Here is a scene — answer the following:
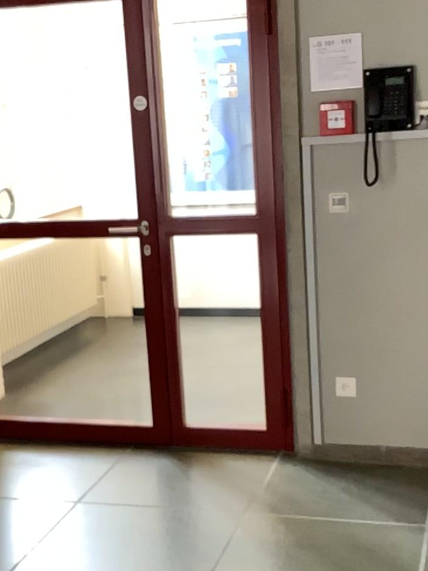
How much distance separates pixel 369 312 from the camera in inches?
167

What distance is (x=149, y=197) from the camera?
4.47m

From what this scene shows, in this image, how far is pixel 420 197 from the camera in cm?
407

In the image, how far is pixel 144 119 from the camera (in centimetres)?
437

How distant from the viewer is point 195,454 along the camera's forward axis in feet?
14.8

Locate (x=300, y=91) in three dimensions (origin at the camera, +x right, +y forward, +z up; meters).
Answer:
(0.36, 4.12, 0.81)

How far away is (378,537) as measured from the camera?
11.8 feet

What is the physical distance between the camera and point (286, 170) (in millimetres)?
4217

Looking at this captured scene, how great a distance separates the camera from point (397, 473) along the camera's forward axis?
165 inches

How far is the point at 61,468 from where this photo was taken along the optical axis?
14.6ft

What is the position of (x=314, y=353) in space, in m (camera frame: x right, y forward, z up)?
(0.44, 4.33, -0.30)
